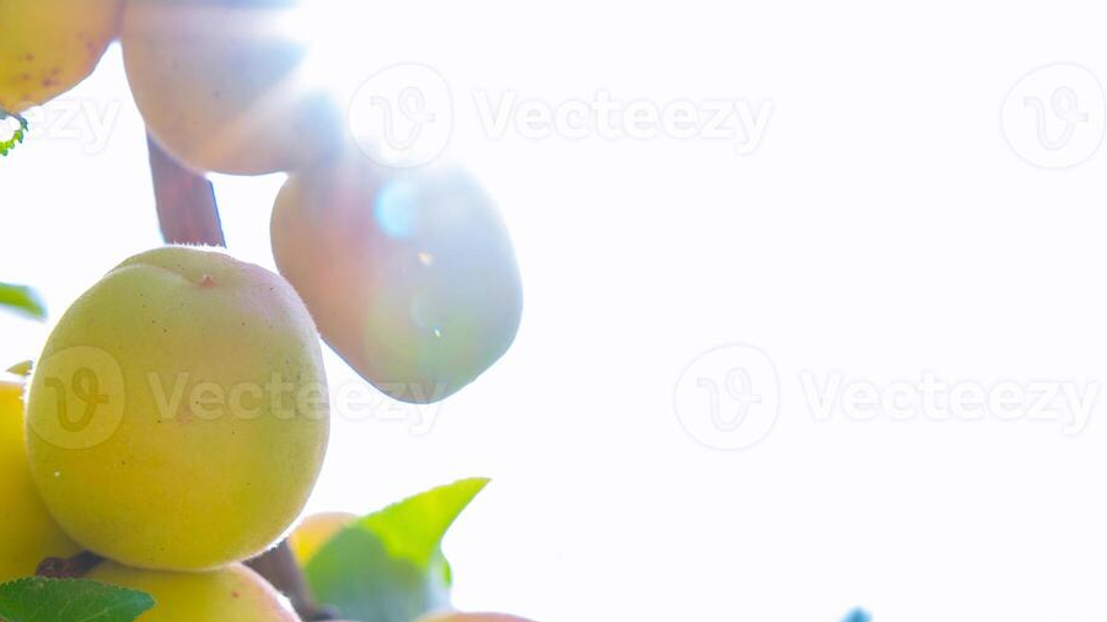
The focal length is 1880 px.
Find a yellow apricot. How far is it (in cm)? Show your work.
Pixel: (178, 411)
Edges: (132, 562), (229, 259)
Size in the image = sqrt((229 - 132)^2 + (562 - 259)^2) = 318 px
Actual size ≈ 4.9 cm
Depth = focal length * actual size / size in the image = 1880 * 4.9 / 318 = 29.0 cm
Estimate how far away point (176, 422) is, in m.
0.29
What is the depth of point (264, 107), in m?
0.36
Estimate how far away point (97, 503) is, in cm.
29.4
